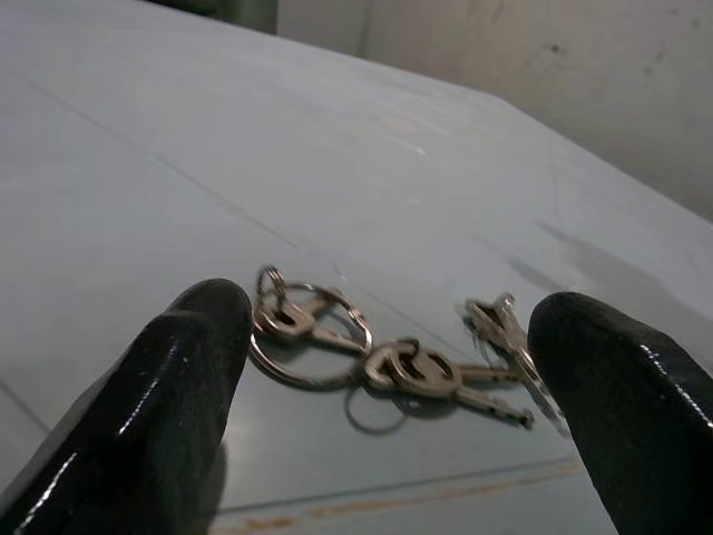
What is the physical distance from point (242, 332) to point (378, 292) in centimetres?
10.0

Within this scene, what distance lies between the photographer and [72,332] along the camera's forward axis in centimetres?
12.4

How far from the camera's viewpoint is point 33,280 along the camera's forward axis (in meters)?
0.14

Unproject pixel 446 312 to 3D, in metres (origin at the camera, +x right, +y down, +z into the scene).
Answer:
(0.035, 0.019, 0.191)

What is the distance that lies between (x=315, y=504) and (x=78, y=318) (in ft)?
0.28

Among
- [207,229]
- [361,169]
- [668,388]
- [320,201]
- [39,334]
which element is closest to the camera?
[668,388]

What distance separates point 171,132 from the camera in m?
0.26

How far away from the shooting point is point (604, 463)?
0.08 meters

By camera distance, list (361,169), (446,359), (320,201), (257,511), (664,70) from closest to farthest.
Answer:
(257,511), (446,359), (320,201), (361,169), (664,70)

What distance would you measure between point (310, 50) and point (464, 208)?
0.53 meters

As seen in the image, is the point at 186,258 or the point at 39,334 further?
the point at 186,258

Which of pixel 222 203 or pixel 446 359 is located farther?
pixel 222 203

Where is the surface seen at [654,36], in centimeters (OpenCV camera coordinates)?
(53.1, -42.3, 82.3)

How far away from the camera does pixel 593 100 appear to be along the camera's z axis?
33.63 inches

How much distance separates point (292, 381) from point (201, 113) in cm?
23.7

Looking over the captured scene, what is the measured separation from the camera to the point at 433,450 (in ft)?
0.42

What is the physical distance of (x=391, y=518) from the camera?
0.11 metres

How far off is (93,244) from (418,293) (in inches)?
4.99

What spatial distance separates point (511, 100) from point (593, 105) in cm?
16.1

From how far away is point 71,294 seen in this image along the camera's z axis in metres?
0.14

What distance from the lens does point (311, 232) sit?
0.21 metres

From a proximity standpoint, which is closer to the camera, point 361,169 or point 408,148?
point 361,169

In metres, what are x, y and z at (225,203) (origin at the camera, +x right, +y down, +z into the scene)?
(-0.064, -0.030, 0.211)
